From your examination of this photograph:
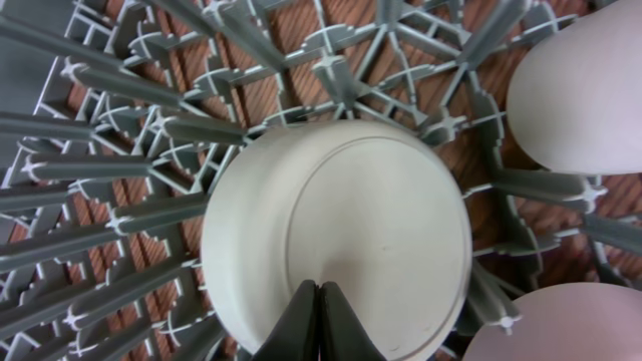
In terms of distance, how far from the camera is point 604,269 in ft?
0.601

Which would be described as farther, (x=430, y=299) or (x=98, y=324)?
(x=98, y=324)

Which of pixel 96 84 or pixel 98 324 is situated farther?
pixel 98 324

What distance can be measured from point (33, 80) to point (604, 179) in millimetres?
379

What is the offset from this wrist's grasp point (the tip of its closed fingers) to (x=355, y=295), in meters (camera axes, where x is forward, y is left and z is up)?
(0.020, -0.013, -0.006)

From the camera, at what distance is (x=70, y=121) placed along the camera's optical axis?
219 mm

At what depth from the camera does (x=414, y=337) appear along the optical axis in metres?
0.122

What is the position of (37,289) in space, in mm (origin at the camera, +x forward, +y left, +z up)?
(241, 210, -82)

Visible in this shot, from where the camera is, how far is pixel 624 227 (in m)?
0.154

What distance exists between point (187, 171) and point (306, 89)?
0.095 meters

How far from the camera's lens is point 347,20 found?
0.210 meters

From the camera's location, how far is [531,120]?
15.1cm

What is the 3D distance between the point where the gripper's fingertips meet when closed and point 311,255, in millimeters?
16

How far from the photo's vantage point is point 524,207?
0.198 metres

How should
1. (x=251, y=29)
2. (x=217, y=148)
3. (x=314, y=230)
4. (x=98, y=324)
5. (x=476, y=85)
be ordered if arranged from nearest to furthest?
(x=314, y=230) → (x=251, y=29) → (x=476, y=85) → (x=217, y=148) → (x=98, y=324)

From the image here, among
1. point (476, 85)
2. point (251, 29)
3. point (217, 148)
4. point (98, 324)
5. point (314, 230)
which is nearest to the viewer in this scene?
point (314, 230)

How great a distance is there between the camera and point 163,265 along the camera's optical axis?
0.695 feet

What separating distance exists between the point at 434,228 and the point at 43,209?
27.9cm

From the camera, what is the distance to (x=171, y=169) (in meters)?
0.232

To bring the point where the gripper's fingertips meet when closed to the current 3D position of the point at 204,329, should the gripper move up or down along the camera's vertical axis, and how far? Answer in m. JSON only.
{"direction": "down", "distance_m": 0.047}

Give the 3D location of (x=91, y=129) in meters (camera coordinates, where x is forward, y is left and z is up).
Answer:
(0.230, 0.161, 0.035)

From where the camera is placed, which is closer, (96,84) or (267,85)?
(96,84)

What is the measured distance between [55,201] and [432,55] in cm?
28.1

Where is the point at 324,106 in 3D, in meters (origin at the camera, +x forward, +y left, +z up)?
(0.207, -0.004, 0.046)

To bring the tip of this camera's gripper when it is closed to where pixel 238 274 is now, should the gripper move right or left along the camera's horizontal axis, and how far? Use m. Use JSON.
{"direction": "left", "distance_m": 0.026}

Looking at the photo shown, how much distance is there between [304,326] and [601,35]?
0.141 metres

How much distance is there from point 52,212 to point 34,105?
0.081 meters
